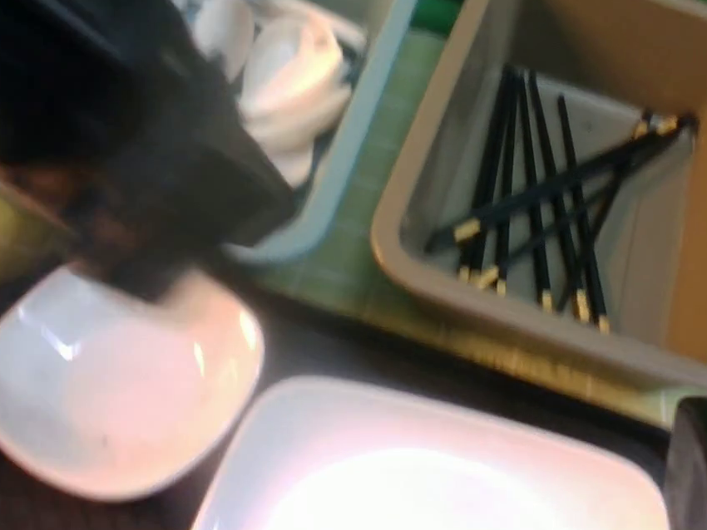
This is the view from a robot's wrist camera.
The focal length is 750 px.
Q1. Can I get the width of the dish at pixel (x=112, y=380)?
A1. 12.8cm

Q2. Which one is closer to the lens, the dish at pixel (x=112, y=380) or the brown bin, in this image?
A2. The dish

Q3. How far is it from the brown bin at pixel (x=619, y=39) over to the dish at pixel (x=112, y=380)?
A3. 41.2cm

